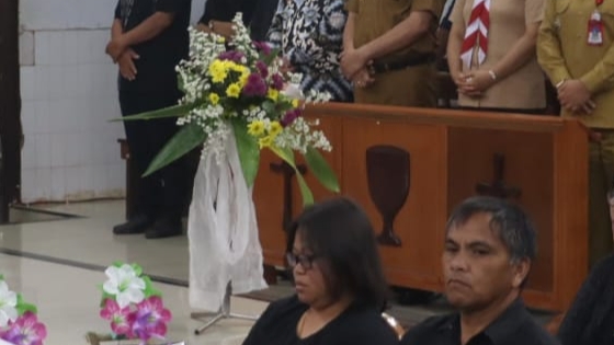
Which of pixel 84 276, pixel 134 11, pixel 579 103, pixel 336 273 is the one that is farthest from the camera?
pixel 134 11

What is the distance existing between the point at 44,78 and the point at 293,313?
25.6ft

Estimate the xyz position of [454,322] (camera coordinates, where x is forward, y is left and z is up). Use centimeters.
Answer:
(341, -29, -30)

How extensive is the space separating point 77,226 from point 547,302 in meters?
4.42

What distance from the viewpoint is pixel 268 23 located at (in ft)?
31.0

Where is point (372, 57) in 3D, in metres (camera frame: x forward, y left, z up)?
(7.39, -0.28, 0.50)

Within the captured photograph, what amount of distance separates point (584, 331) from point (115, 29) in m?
6.49

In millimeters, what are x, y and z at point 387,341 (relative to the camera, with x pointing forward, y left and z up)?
(3586, -168, -353)

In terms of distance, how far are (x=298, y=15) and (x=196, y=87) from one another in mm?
1497

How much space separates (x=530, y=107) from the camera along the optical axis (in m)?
6.98

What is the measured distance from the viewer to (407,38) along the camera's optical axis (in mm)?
7283

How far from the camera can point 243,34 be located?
21.3 feet

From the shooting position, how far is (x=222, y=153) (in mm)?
6701

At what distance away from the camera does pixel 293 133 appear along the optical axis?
6.63 metres

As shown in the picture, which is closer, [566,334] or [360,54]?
[566,334]

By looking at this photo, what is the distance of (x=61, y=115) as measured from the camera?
11.4m

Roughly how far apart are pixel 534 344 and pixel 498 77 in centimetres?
382

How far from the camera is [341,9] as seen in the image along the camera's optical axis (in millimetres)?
7752

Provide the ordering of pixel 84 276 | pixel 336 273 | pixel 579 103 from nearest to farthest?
pixel 336 273 < pixel 579 103 < pixel 84 276

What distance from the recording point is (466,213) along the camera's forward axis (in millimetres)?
3436

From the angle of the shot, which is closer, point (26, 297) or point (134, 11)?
point (26, 297)

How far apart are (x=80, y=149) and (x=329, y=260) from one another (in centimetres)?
810

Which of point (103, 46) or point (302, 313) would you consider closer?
point (302, 313)
